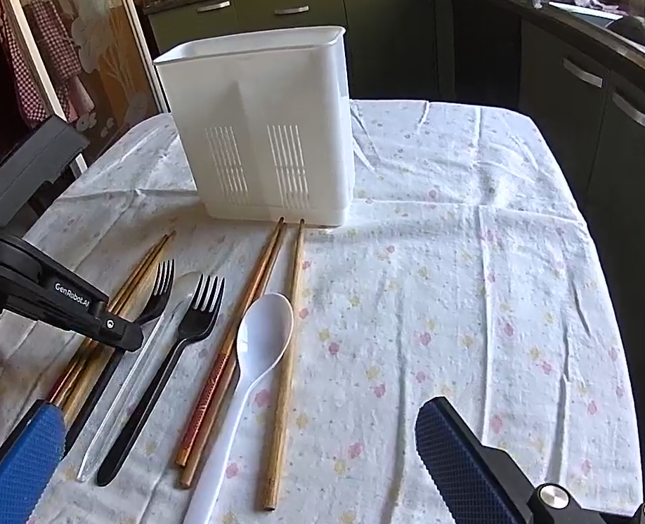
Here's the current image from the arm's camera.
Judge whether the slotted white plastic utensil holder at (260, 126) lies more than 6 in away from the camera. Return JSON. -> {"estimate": true}
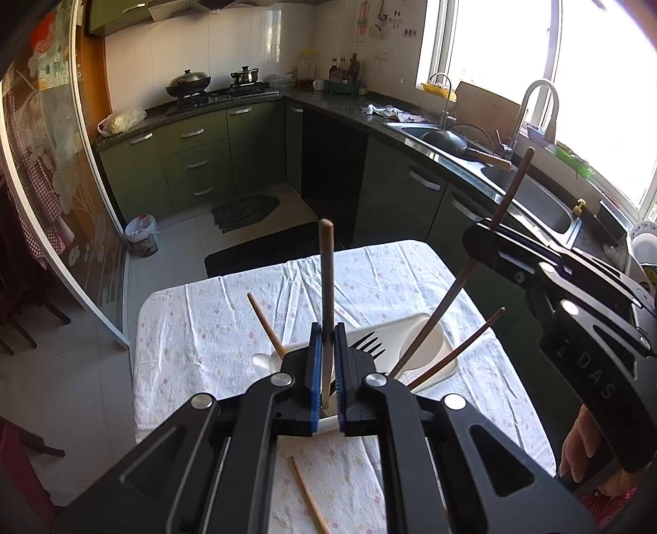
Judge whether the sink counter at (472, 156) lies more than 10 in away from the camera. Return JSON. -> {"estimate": true}
